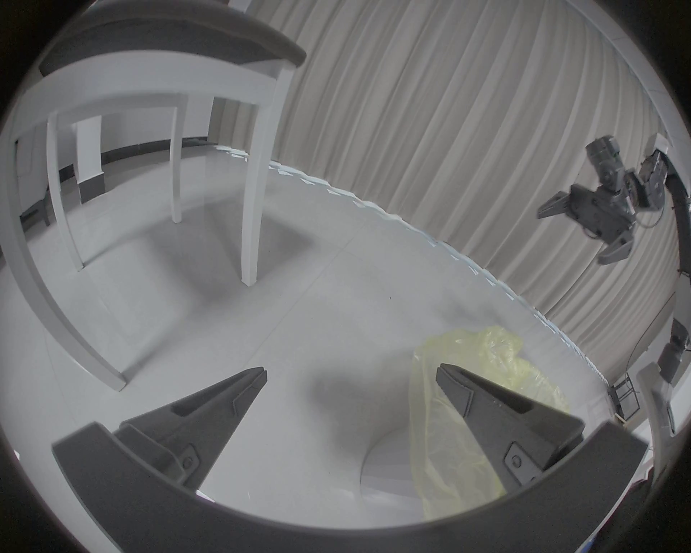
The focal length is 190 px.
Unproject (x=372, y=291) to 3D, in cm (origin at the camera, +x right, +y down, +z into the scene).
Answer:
(7.8, 4.2, 55.0)

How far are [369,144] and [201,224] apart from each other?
1.083 meters

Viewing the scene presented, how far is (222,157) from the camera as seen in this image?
1.112 meters

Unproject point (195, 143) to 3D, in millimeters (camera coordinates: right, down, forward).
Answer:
(-1379, -1229, 1167)

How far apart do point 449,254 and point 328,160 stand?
3.427 feet

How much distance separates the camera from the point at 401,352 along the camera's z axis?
420 mm

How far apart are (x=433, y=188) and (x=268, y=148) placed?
3.569 ft

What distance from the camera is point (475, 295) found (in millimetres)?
827

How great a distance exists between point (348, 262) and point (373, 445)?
0.501m

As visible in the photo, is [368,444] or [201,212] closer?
[368,444]

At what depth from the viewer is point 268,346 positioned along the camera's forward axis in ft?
1.044

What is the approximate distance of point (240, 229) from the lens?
543 mm

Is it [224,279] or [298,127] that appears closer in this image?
[224,279]

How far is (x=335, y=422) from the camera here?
26.0 cm

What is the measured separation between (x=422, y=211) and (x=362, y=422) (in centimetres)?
118.1

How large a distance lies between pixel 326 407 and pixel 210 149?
2.019 meters

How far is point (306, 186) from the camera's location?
1112 mm

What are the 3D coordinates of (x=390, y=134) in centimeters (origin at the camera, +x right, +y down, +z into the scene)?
(26.9, -86.4, 94.0)

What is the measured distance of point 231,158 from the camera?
1153 millimetres

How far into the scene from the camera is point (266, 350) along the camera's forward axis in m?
0.311

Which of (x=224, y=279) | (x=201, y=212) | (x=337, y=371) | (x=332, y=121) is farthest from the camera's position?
(x=332, y=121)

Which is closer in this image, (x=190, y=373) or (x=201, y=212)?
(x=190, y=373)

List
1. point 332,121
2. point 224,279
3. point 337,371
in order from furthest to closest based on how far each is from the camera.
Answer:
point 332,121
point 224,279
point 337,371
